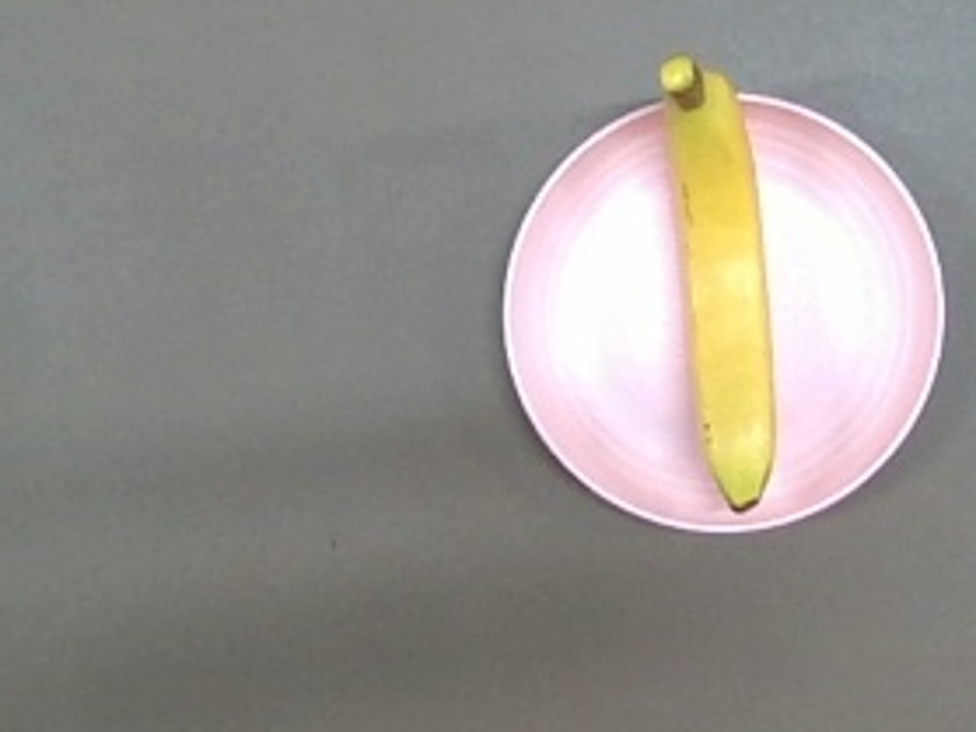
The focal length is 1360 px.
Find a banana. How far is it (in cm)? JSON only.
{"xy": [722, 288], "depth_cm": 57.3}
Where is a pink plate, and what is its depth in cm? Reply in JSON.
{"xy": [862, 306], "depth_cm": 61.2}
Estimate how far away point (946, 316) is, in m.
0.622
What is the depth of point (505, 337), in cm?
61.5
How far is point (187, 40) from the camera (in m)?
0.628
